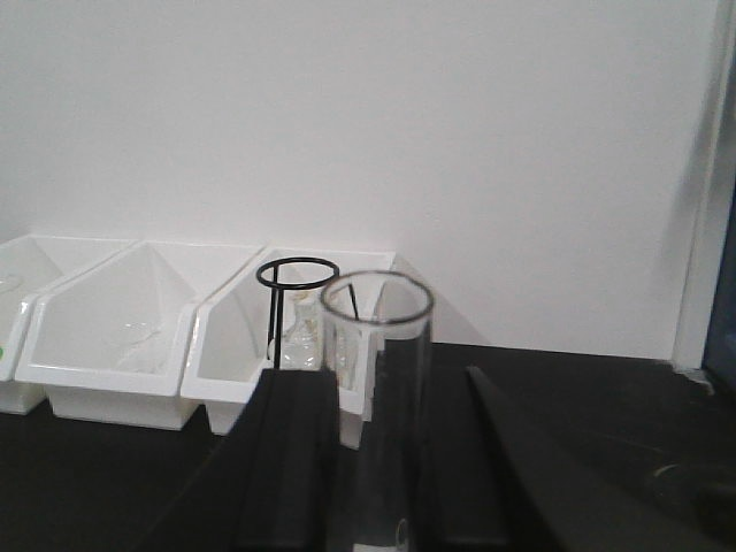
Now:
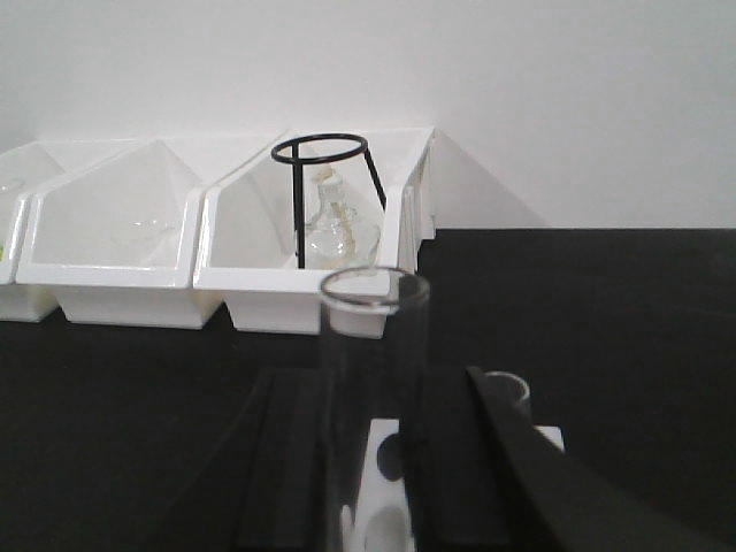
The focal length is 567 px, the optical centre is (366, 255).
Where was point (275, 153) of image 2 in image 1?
[259, 275]
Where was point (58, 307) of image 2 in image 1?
[45, 402]
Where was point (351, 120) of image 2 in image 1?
[325, 241]
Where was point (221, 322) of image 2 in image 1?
[199, 426]
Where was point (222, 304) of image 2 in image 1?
[200, 406]
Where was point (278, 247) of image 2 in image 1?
[254, 354]
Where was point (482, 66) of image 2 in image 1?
[439, 208]
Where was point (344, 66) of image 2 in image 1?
[322, 197]
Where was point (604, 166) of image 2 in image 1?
[537, 297]
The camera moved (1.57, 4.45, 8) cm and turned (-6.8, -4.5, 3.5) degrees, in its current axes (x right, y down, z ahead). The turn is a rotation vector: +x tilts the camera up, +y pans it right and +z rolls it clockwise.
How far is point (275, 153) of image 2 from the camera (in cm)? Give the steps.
Match in image 1: (259, 275)
Lens distortion: small
Corrected for the turn = (259, 275) rotated by (6.8, 4.5, -3.5) degrees = (304, 213)
Parallax in y = 213 − 153 = 60 px
Pixels from centre = 213 − 255 = -42 px
Depth = (focal length × move down − pixels from centre × move ahead) / parallax = (567 × 4.45 − (-42) × 8) / 60 = (2523.15 − (-336)) / 60 = 2859.15 / 60 = 47.7 cm
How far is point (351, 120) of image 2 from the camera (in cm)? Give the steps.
Match in image 1: (325, 241)
Lens distortion: small
Corrected for the turn = (325, 241) rotated by (6.8, 4.5, -3.5) degrees = (367, 174)
Parallax in y = 174 − 120 = 54 px
Pixels from centre = 174 − 255 = -81 px
Depth = (focal length × move down − pixels from centre × move ahead) / parallax = (567 × 4.45 − (-81) × 8) / 54 = (2523.15 − (-648)) / 54 = 3171.15 / 54 = 58.7 cm
